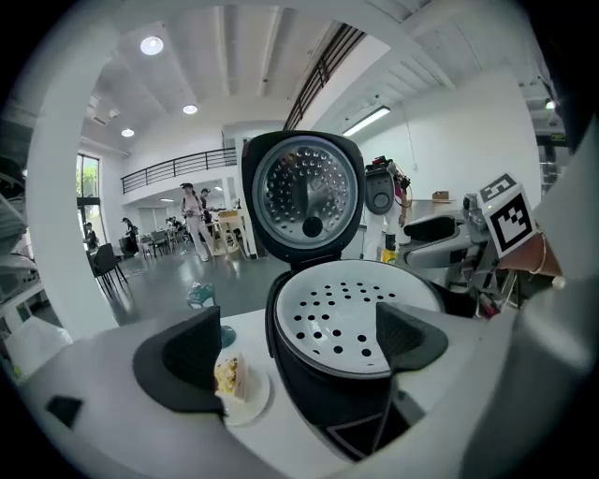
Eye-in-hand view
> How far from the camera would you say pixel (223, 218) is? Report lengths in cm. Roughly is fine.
208
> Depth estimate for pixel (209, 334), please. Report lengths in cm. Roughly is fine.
8
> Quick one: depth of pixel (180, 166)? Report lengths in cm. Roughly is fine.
413
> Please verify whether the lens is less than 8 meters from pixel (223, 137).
yes
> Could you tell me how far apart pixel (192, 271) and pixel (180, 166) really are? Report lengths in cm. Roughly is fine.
484
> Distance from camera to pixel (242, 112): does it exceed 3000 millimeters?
yes
